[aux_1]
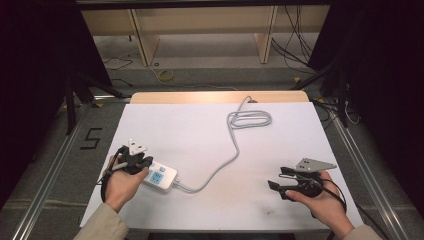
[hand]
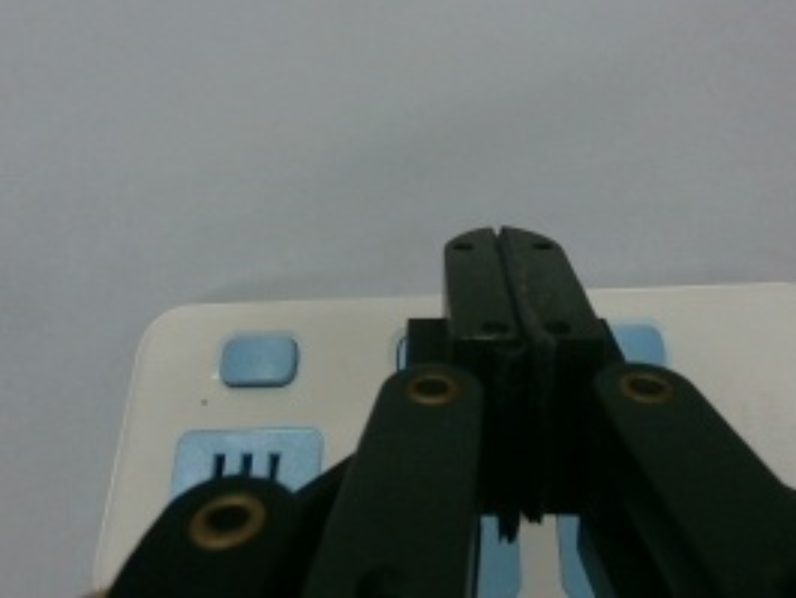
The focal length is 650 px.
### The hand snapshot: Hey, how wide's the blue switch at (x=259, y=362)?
1.3 centimeters

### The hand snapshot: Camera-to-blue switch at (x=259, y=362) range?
15.4 centimeters

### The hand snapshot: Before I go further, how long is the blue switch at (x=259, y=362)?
1.9 centimeters

